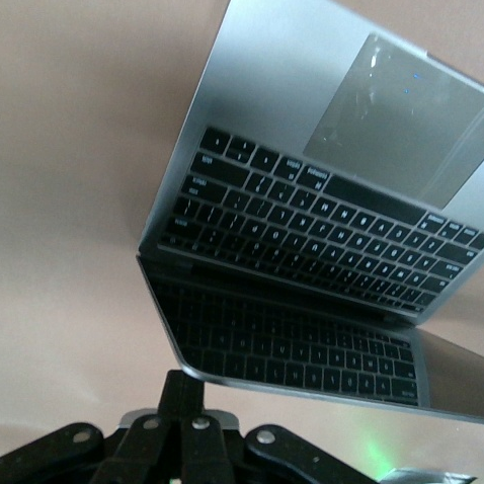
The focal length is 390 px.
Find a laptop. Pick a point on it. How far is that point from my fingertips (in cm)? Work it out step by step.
Where the fingertips would meet: pixel (185, 393), depth ≈ 16.4 cm
Laptop: pixel (346, 175), depth ≈ 29.1 cm
Forward = object depth − fingertip depth = 29.1 − 16.4 = 12.7 cm
Right of the fingertips ≈ 11.2 cm
Down from the fingertips ≈ -11.4 cm
Distance = √(forward² + right² + down²) = √(12.7² + 11.2² + (-11.4)²) = 20.4 cm
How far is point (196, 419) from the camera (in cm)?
11.9
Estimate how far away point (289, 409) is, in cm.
48.9
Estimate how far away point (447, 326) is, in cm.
41.5
